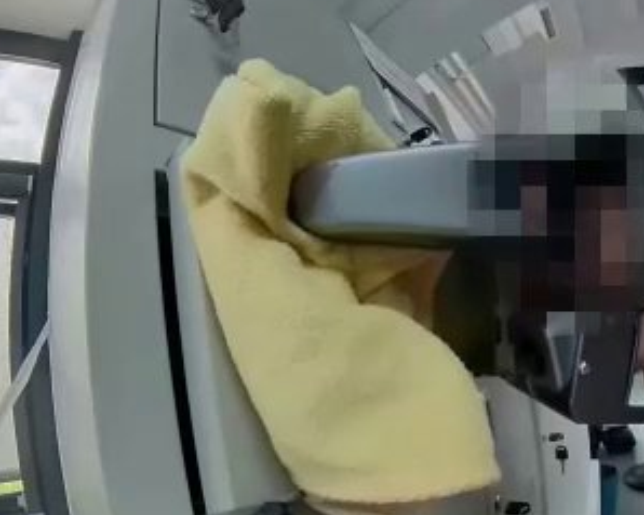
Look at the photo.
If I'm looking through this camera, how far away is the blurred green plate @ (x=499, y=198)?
Not in the image
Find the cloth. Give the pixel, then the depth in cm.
(x=331, y=334), 9.3cm
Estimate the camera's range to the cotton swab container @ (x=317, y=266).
Not in frame
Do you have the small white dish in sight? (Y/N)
N
